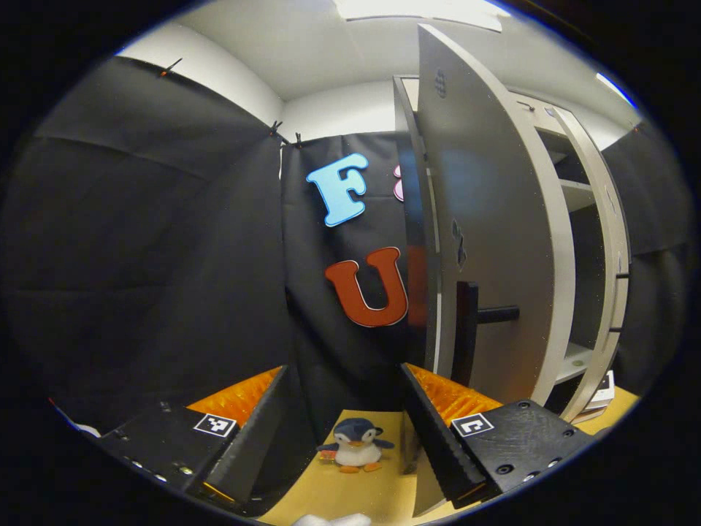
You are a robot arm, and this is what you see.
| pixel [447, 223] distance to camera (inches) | 11.8 |
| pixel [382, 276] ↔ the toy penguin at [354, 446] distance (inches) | 27.4 |
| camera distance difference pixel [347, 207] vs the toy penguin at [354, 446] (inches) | 22.2 |
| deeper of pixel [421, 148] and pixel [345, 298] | pixel [345, 298] |
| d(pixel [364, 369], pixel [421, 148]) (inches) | 39.6 |
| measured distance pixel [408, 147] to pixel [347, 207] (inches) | 24.0 |
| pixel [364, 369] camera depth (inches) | 38.8 |
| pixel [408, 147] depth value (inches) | 15.3 |
